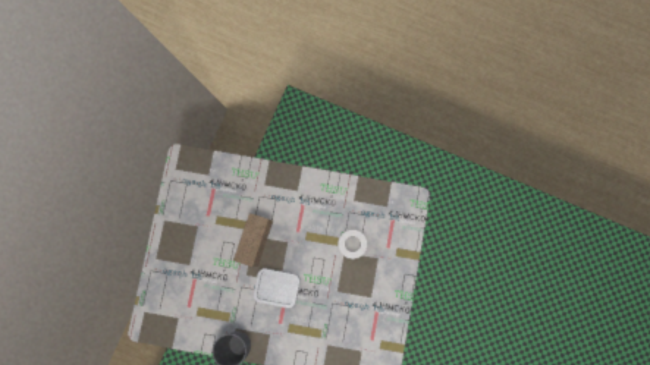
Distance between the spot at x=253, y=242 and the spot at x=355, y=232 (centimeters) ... 19.7 cm
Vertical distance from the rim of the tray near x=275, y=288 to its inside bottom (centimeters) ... 1.2 cm
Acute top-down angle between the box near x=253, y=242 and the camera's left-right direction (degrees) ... 72 deg
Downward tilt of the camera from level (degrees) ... 81 deg
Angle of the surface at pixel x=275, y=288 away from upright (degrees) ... 90 deg
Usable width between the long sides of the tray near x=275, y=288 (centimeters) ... 5.4 cm
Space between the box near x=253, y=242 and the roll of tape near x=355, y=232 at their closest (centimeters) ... 13.8 cm
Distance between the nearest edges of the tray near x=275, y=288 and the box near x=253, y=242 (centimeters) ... 1.1 cm
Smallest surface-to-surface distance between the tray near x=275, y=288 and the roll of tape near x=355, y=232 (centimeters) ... 9.6 cm
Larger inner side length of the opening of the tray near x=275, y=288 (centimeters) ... 7.1 cm
